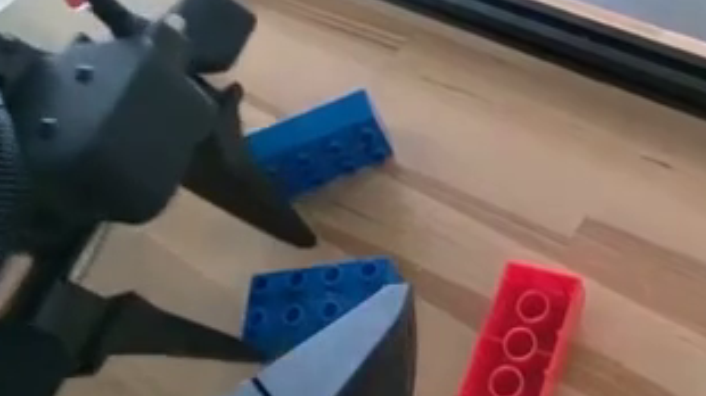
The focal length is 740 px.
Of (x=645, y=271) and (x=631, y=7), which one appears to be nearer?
(x=645, y=271)

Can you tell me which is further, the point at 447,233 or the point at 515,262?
the point at 447,233

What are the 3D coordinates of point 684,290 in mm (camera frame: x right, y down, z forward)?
(138, 39, 287)

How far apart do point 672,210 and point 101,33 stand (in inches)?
12.97

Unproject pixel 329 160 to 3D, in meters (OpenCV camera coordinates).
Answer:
(-0.010, -0.018, 0.370)

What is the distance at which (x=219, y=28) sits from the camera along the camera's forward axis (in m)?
0.331

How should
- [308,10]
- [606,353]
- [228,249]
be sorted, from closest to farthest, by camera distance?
[606,353]
[228,249]
[308,10]

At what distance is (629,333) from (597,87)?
0.432ft

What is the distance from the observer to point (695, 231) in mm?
299

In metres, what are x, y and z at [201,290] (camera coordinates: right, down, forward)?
(-0.069, 0.044, 0.373)

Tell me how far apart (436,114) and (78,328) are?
19.2cm

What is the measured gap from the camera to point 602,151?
336mm

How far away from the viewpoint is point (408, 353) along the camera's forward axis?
9.9 cm

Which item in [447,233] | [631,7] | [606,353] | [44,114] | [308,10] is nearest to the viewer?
[44,114]

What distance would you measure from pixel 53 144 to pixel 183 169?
0.039m

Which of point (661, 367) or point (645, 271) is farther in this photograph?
point (645, 271)

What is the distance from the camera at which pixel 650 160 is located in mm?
324

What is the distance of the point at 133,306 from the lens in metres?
0.290

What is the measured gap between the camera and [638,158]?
32.7 centimetres

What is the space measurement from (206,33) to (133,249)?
129 mm

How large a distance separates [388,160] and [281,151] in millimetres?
53

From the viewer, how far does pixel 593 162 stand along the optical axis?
1.097ft

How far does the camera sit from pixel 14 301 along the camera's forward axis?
27.1 cm
